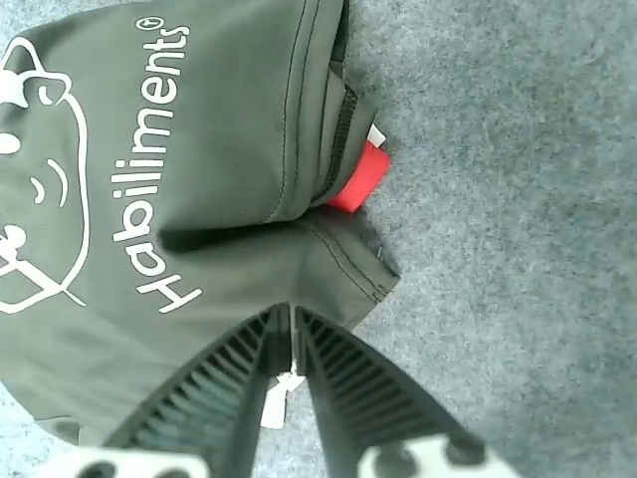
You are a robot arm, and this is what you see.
<question>What's the length of the vector from the dark grey shirt at (200, 130) to pixel (5, 395)?
(A) 25 cm (B) 39 cm (C) 11 cm (D) 17 cm</question>
<answer>(A)</answer>
<question>does the dark grey shirt at (200, 130) sit further than 8.7 cm away from the lens
(A) No (B) Yes</question>
<answer>(B)</answer>
<question>Is pixel (220, 91) in front of pixel (364, 153), as seen from the camera?
(A) No (B) Yes</question>
<answer>(B)</answer>
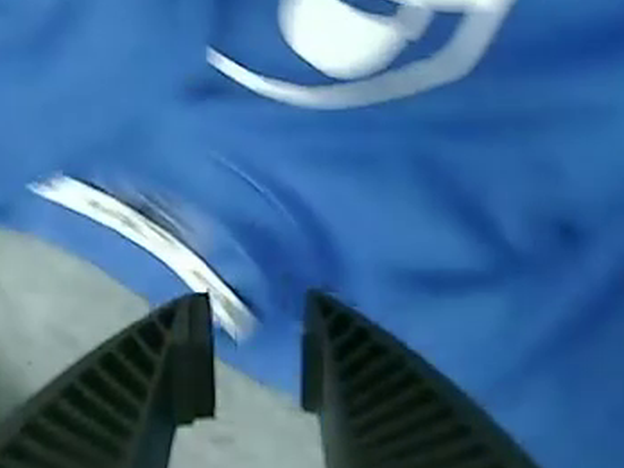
<question>What's the length of the vector from the blue shirt at (443, 160) to pixel (94, 124)?
(A) 12 cm (B) 8 cm (C) 17 cm</question>
<answer>(A)</answer>
<question>does pixel (207, 95) sit further than 50 cm away from the lens
(A) Yes (B) No</question>
<answer>(B)</answer>
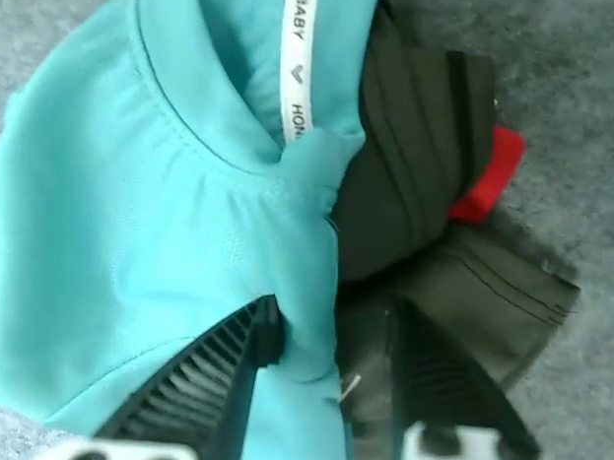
<question>What's the length of the vector from pixel (513, 216) to the black ribbed shirt at (415, 163)?
(A) 8 cm (B) 18 cm (C) 12 cm</question>
<answer>(A)</answer>
<question>does the black ribbed shirt at (415, 163) sit further than 10 cm away from the lens
(A) Yes (B) No</question>
<answer>(A)</answer>
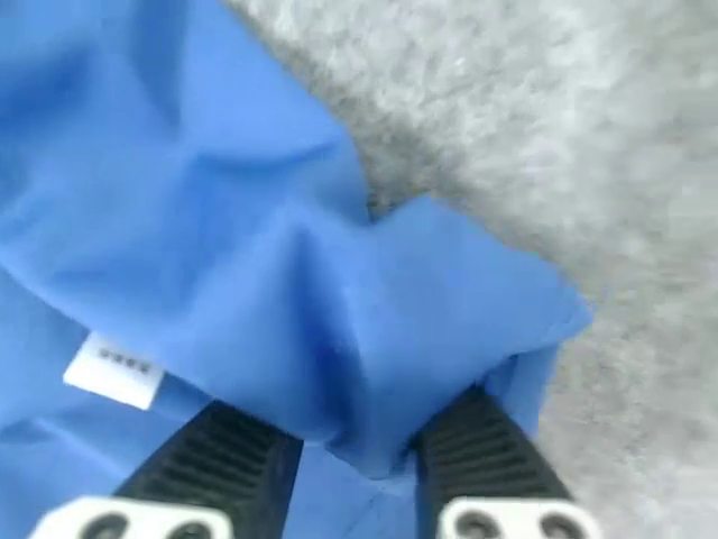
<question>What's the length of the vector from pixel (137, 79) to pixel (653, 492)?
(A) 11 cm (B) 19 cm (C) 6 cm (D) 4 cm</question>
<answer>(B)</answer>
<question>does pixel (137, 79) sit further than 30 cm away from the lens
(A) Yes (B) No</question>
<answer>(B)</answer>
